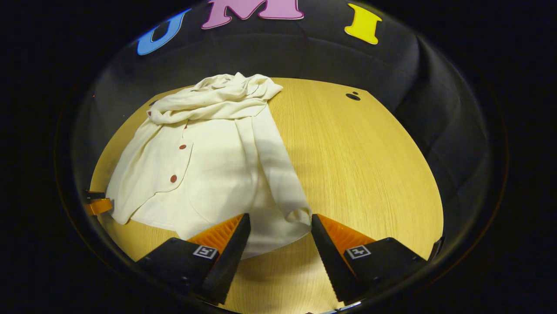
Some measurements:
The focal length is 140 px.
I'm trying to figure out if pixel (316, 128) or pixel (228, 224) is closer to the camera. Which? Pixel (228, 224).
Depth reading at pixel (249, 129) in inches? No need to be exact. 9 inches.
How far from the camera would you say pixel (355, 121) is in inches? No need to be exact. 11 inches.
